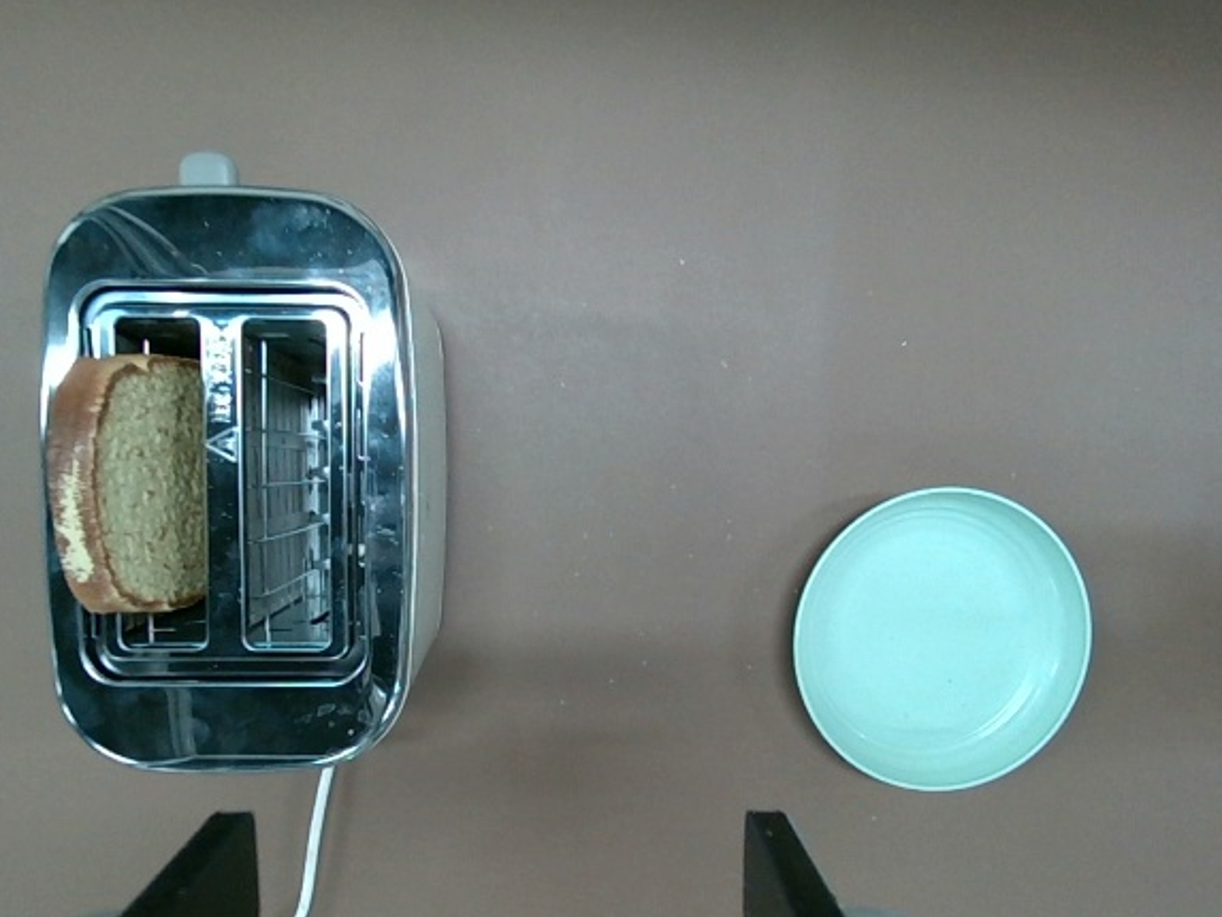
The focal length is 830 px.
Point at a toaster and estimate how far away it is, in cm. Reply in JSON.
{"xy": [271, 284], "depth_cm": 33.8}
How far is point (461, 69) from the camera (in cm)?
51.7
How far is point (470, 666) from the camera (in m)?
0.539
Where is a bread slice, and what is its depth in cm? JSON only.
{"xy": [124, 423], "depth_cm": 31.6}
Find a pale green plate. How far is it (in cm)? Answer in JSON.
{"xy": [943, 623], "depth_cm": 54.8}
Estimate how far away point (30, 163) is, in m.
0.506
